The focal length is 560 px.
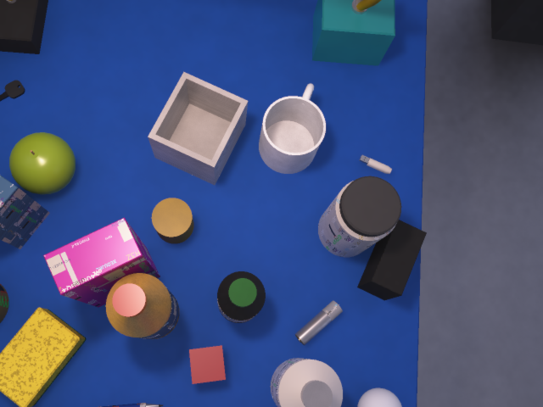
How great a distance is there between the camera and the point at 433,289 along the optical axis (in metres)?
1.584

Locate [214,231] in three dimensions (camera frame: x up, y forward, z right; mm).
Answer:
(-36, 728, -75)

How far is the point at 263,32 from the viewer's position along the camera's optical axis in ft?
2.648

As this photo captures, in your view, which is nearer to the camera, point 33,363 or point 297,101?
point 33,363

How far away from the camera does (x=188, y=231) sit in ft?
2.281

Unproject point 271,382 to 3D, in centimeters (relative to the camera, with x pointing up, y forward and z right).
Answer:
(-22.0, 68.2, -0.1)

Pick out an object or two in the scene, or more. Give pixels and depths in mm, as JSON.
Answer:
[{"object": "bottle", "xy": [142, 307], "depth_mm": 507}, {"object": "bin", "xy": [198, 128], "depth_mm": 758}, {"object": "sponge", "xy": [34, 358], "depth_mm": 635}]

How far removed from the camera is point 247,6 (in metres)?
0.816

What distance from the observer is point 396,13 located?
0.835 meters

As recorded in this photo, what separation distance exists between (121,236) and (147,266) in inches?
2.84

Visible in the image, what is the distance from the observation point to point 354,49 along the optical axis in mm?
767

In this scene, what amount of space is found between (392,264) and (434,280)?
993 millimetres

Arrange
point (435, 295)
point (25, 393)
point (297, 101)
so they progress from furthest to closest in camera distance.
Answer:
point (435, 295) > point (297, 101) > point (25, 393)

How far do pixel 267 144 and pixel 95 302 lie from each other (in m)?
0.280

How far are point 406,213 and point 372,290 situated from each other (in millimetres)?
125

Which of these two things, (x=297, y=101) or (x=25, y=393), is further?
(x=297, y=101)

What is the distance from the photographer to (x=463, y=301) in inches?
62.35

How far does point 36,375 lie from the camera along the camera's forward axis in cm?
63.1
